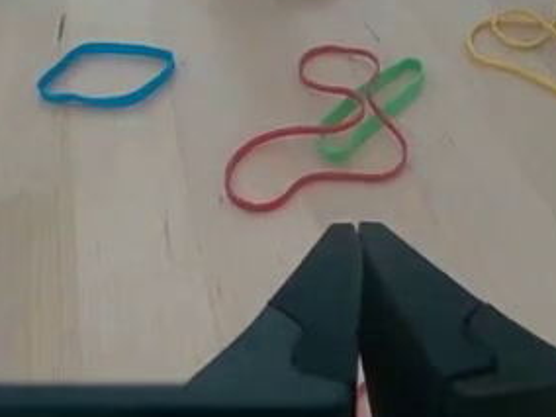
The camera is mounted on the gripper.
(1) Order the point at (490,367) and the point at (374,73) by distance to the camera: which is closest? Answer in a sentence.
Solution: Of the point at (490,367) and the point at (374,73), the lower depth value goes to the point at (490,367).
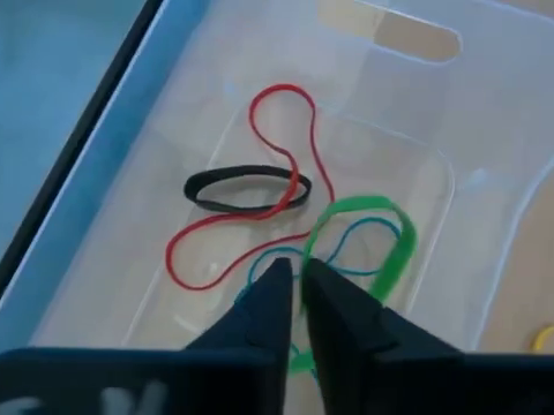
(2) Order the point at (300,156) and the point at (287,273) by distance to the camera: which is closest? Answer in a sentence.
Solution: Of the point at (300,156) and the point at (287,273), the lower depth value goes to the point at (287,273).
